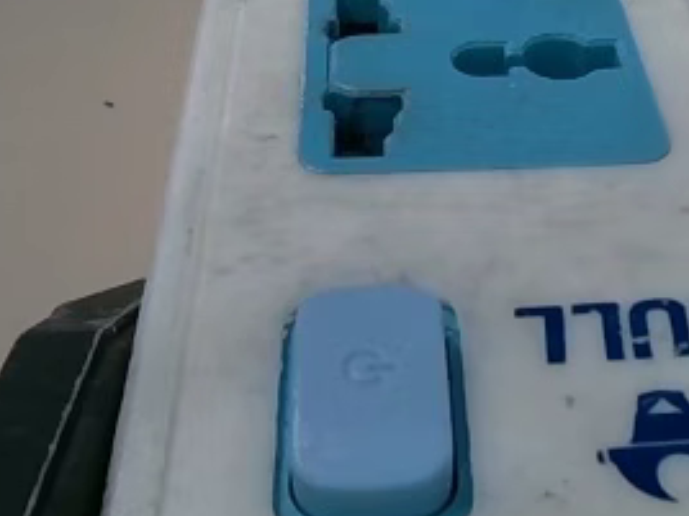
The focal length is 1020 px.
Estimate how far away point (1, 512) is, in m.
0.061
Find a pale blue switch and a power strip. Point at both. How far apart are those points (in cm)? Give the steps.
Pale blue switch: at (368, 376), depth ≈ 6.7 cm
Power strip: at (494, 260), depth ≈ 7.6 cm
Difference across the image ≈ 1.2 cm
Depth difference = 7.6 - 6.7 = 0.9 cm
Total distance = √(difference across the image² + depth difference²) = √(1.2² + 0.9²) = 1.5 cm
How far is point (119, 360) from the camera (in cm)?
7.6
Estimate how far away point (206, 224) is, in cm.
8.0
